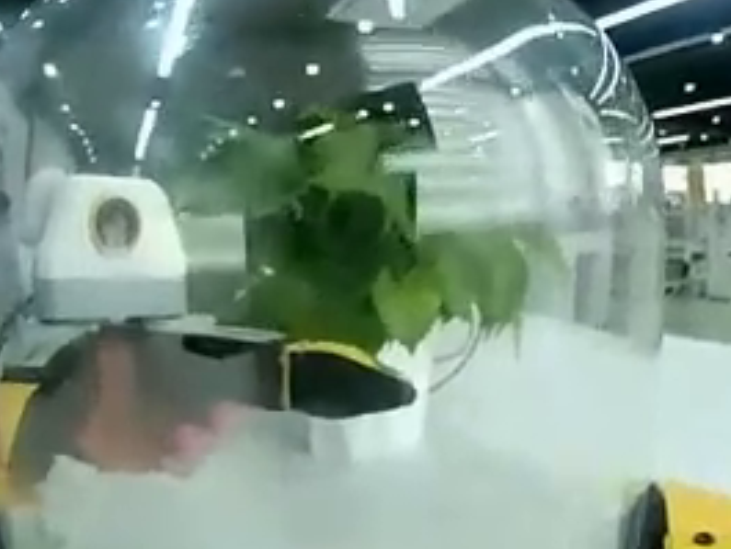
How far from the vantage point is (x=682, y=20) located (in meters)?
3.929

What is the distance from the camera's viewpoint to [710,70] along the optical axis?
4613 mm

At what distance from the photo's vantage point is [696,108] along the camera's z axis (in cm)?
528.9

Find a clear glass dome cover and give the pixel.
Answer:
(304, 329)

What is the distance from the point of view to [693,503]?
0.087 metres
